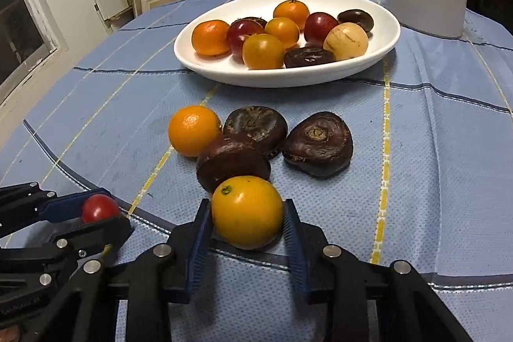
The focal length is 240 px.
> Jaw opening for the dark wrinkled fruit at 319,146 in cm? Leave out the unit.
4.0
